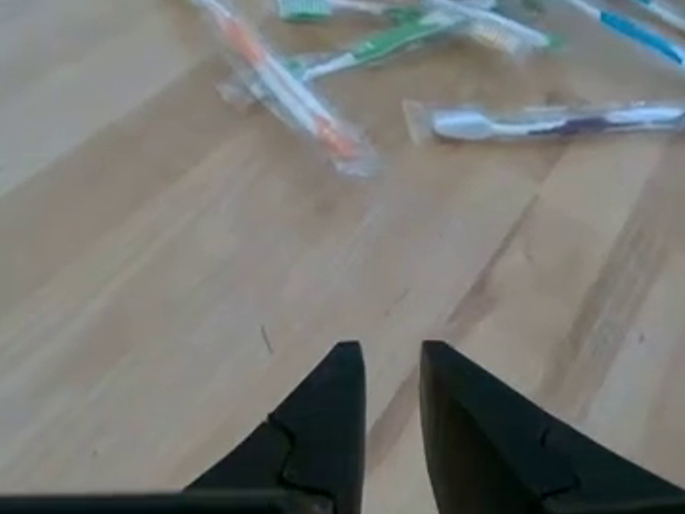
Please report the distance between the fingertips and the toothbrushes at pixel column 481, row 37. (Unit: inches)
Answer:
13.2
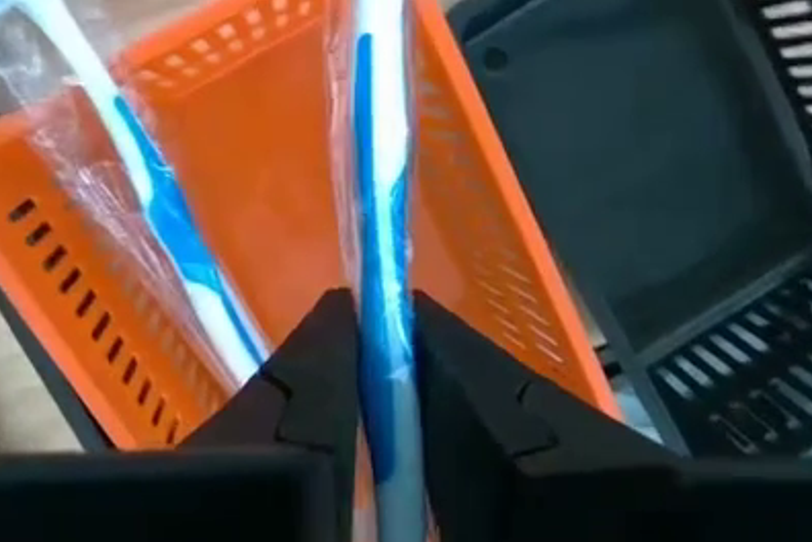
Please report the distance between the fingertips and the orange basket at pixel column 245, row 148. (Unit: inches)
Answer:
4.4
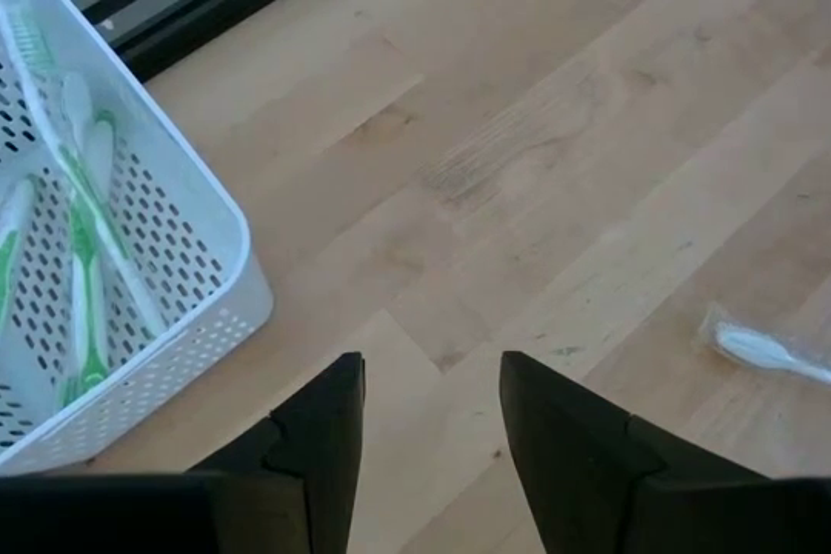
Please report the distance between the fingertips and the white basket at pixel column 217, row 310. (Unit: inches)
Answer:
4.1
